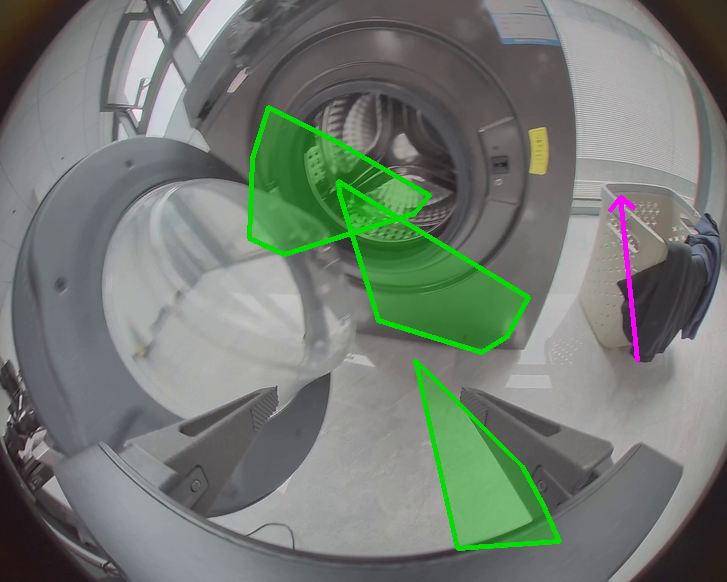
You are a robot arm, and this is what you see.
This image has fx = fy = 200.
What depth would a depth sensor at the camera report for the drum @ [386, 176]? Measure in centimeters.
51.1 cm
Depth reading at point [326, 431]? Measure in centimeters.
49.2 cm
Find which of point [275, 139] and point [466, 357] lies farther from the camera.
point [466, 357]
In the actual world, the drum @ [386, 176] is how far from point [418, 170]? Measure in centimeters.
9.4 cm
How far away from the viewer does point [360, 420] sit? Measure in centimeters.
48.3 cm
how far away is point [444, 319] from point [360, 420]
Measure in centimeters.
35.1 cm
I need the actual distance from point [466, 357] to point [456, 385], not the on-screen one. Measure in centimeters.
8.4 cm
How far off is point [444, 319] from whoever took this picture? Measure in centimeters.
43.1 cm
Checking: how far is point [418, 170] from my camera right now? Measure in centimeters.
46.5 cm
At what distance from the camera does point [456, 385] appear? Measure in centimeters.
45.1 cm
